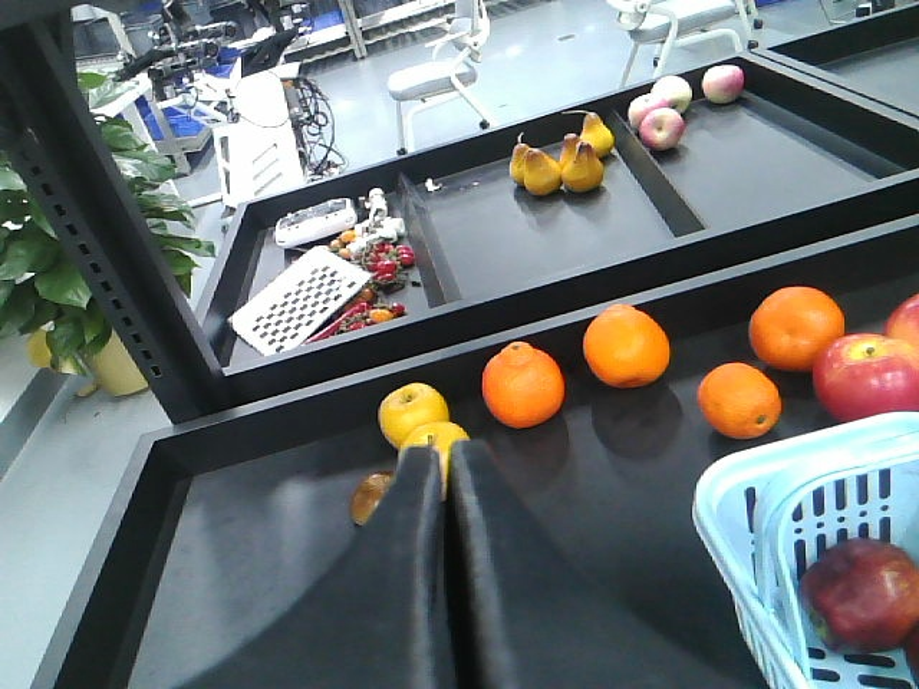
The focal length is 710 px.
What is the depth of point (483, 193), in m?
1.43
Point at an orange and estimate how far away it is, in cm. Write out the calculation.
Pixel: (796, 322)
Edge pixels: (763, 361), (825, 293)
Size in pixels = √((825 - 763)² + (361 - 293)²) = 92 px
Real size ≈ 9.3 cm
Depth = focal length × real size / size in pixels = 710 × 9.3 / 92 = 71.8 cm
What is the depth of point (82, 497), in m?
2.04
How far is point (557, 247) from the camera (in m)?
1.16
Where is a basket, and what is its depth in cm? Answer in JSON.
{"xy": [777, 503], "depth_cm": 37.2}
